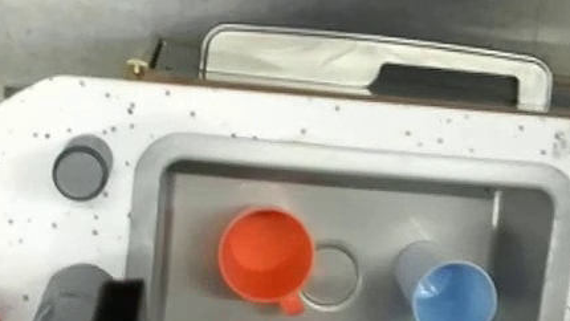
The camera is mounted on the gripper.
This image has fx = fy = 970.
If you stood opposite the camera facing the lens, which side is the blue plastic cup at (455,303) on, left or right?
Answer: Left.
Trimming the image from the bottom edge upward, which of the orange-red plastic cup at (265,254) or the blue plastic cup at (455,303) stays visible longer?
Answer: The orange-red plastic cup.
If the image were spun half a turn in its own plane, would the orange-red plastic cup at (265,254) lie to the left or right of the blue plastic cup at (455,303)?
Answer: Right.
